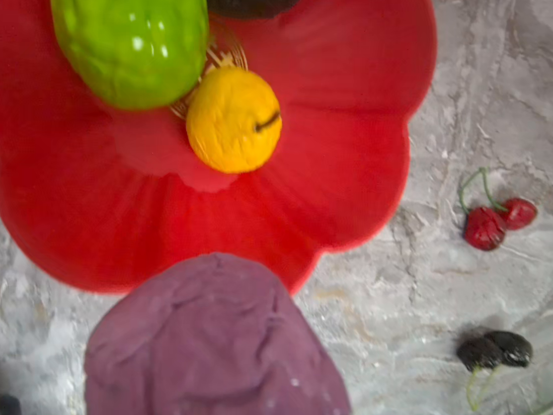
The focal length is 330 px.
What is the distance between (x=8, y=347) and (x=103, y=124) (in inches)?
5.03

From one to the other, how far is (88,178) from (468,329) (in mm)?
329

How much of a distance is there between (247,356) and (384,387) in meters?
0.269

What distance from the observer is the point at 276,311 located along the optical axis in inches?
2.49

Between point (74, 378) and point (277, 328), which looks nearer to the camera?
point (277, 328)

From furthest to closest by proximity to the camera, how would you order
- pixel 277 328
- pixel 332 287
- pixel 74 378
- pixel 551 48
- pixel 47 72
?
pixel 551 48
pixel 332 287
pixel 74 378
pixel 47 72
pixel 277 328

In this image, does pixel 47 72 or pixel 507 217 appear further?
pixel 507 217

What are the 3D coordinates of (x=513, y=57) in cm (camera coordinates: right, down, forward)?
(19.5, -11.7, 33.1)

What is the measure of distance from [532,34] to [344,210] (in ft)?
0.855

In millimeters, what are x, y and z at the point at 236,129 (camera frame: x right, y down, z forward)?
(-21, -35, 163)

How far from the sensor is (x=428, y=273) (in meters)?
0.299

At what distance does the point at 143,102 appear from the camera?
151 millimetres

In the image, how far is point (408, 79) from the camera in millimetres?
218

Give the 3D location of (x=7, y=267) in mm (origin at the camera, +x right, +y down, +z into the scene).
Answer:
(-146, 30, 158)

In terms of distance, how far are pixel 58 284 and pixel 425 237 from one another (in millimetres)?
271

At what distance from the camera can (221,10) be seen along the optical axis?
183 mm

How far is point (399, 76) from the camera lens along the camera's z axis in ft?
0.721

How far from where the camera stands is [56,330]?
0.558 feet

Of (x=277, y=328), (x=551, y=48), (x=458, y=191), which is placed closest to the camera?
(x=277, y=328)

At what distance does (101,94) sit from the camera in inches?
5.81

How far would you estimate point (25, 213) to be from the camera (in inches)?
4.89

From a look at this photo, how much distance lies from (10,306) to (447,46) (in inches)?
13.80

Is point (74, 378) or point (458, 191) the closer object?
point (74, 378)
